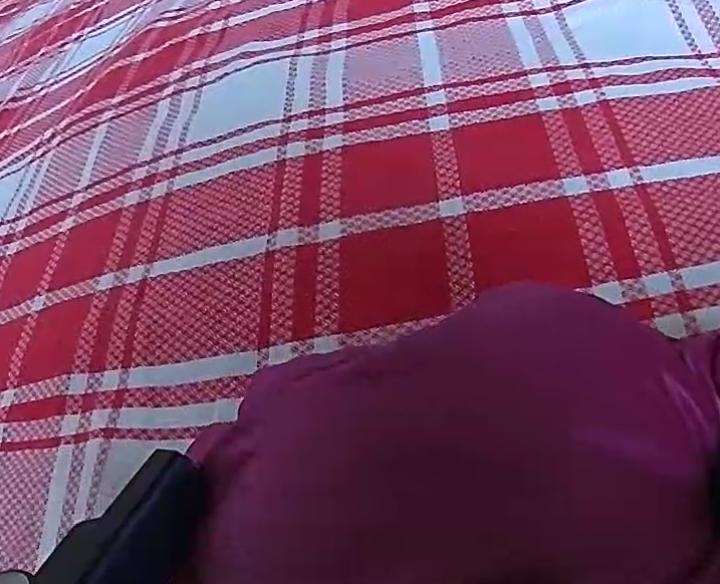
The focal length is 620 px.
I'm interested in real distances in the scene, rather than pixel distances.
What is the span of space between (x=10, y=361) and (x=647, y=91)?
23.6 cm

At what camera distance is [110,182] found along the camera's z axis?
237mm

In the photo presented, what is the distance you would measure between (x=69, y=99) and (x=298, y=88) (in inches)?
6.49

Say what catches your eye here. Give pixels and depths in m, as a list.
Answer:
- plaid bedspread (448, 88): 0.209 m

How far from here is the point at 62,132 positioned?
0.285m

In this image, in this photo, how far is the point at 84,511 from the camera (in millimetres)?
143

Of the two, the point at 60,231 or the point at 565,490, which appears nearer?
the point at 565,490

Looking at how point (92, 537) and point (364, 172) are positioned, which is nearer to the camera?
point (92, 537)

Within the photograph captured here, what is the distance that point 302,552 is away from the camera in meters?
0.086

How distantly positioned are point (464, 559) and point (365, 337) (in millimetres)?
80

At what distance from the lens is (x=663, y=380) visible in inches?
3.70

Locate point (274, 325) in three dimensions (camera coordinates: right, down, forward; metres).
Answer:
(-0.023, 0.009, 0.166)

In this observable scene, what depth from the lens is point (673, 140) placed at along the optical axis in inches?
6.61

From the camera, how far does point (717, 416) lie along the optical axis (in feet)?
0.311

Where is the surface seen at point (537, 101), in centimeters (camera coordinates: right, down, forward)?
(5.8, -6.4, 19.4)

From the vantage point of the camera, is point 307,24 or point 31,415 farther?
point 307,24

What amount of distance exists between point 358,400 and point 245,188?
0.126 meters

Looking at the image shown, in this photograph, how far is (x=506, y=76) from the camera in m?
0.205
